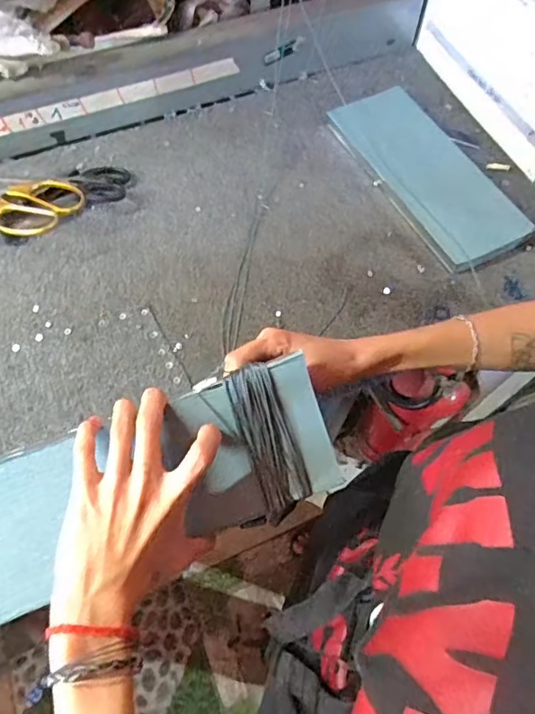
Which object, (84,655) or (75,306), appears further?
(75,306)

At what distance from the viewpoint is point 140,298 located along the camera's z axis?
0.536 metres

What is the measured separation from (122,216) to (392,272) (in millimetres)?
306

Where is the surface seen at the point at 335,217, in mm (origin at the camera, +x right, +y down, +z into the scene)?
(78, -160, 579)

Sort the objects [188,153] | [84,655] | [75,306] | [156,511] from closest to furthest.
1. [84,655]
2. [156,511]
3. [75,306]
4. [188,153]

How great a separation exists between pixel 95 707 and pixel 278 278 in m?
0.385

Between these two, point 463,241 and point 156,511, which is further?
point 463,241

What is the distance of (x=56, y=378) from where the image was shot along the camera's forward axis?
50.0 centimetres

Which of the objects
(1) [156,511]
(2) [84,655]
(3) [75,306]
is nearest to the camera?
(2) [84,655]

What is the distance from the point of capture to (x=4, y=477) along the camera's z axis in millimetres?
365

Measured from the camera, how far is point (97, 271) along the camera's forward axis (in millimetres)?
550

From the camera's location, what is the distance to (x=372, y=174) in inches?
23.31

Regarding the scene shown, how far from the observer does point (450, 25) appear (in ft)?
2.033

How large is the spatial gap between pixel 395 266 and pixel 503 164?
202 mm

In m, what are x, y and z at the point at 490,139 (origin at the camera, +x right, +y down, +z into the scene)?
(0.274, -0.268, 0.616)

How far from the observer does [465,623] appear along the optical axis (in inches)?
9.04

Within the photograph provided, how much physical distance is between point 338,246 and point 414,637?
0.402 m

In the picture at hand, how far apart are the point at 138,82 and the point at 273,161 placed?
0.594ft

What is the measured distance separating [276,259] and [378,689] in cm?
40.8

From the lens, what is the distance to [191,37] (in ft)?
1.919

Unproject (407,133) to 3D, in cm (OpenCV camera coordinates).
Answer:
(17.0, -27.2, 61.0)

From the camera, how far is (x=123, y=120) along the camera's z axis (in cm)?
62.3
